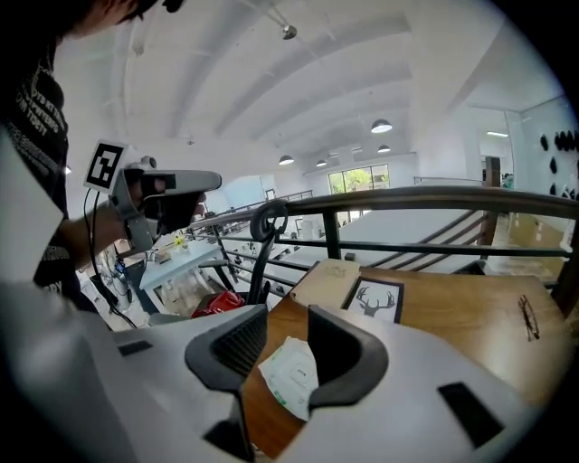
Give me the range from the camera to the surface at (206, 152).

About 382.6 cm from the camera.

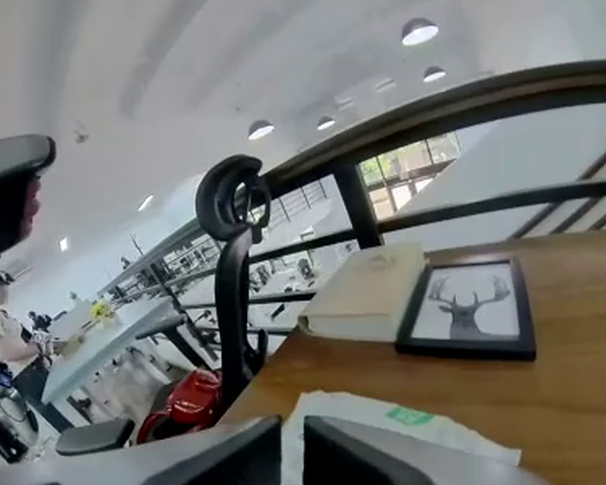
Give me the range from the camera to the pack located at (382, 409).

About 17.5 cm from the camera.

